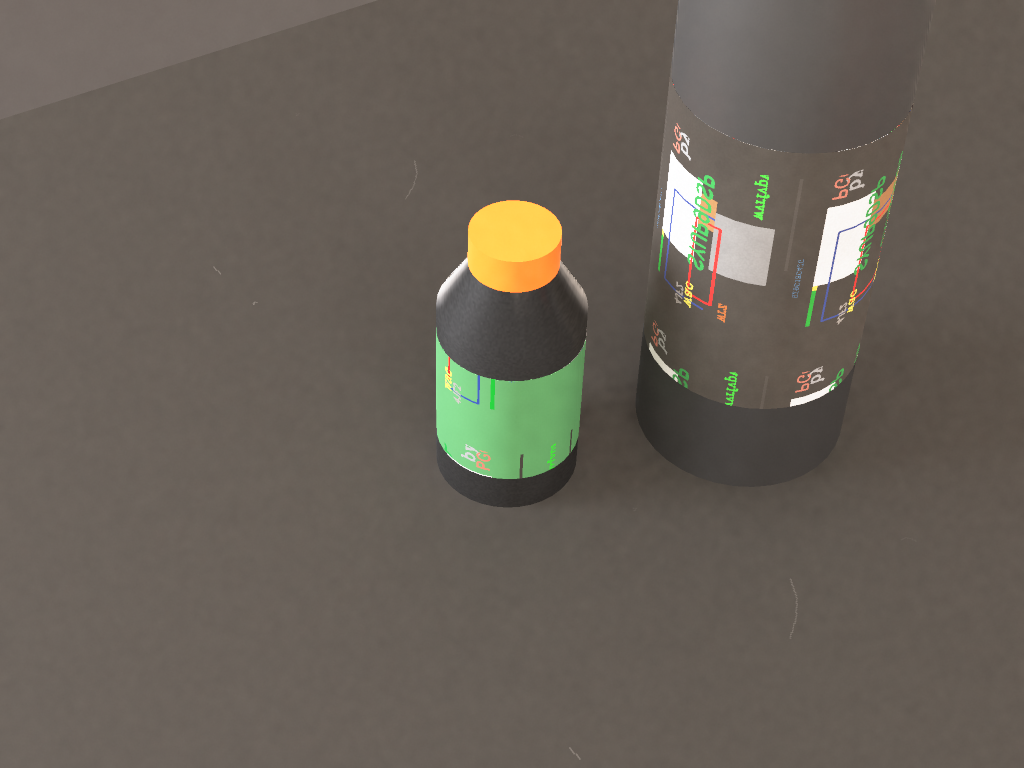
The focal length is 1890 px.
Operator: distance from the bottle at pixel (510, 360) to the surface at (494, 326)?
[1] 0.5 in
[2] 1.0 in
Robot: [1] 0.5 in
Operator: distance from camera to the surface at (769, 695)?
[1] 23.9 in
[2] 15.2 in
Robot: [1] 23.9 in
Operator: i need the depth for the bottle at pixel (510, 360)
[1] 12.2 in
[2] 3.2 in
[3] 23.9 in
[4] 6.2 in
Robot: [3] 23.9 in
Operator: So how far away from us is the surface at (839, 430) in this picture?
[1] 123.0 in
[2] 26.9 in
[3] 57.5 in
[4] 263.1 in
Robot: [2] 26.9 in
